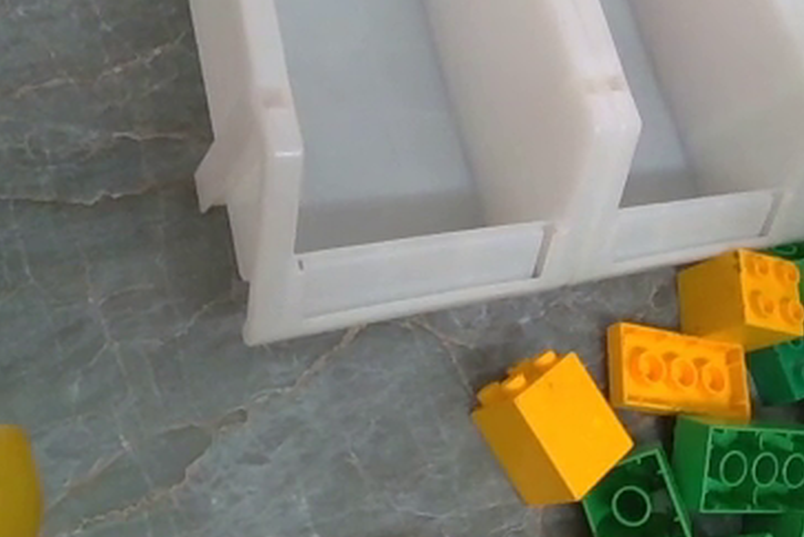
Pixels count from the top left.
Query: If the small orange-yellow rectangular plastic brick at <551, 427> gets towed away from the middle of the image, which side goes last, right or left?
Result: left
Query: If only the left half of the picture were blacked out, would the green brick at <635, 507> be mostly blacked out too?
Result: no
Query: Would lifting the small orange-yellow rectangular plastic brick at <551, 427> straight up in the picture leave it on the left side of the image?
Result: no
